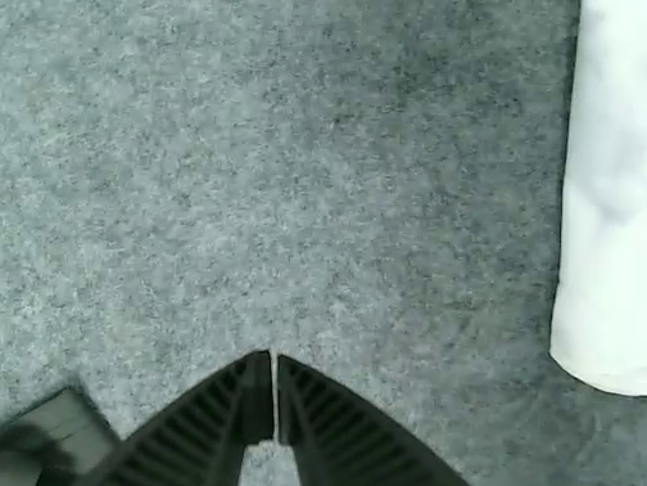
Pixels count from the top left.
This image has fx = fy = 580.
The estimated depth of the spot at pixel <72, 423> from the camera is 24 cm.
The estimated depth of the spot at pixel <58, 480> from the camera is 24 cm.
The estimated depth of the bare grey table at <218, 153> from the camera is 24 cm.
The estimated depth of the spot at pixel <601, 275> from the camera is 24 cm.
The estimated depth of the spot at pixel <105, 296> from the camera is 24 cm.
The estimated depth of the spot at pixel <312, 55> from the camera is 23 cm.
